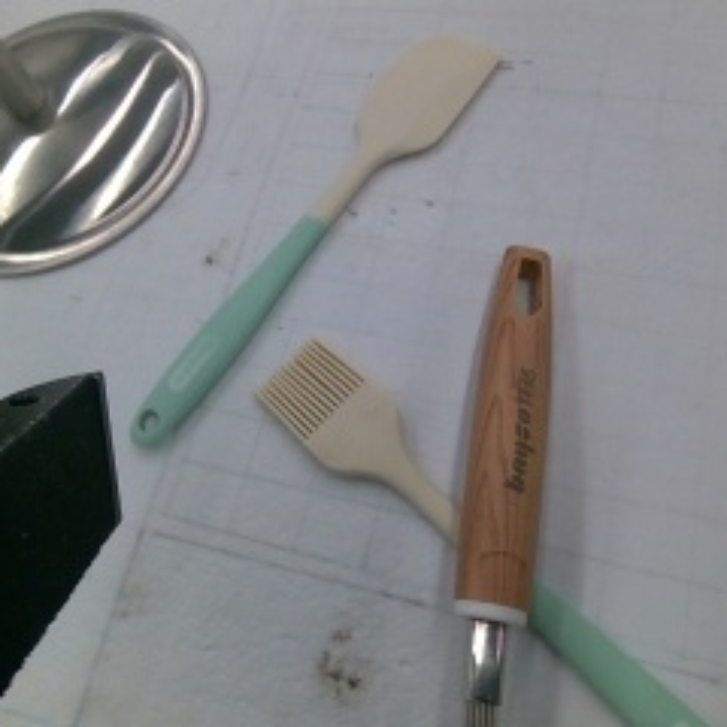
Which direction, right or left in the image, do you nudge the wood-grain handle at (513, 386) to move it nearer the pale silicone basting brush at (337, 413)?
left

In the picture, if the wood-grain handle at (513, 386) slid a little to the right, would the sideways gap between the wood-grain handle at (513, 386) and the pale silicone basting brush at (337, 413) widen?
yes

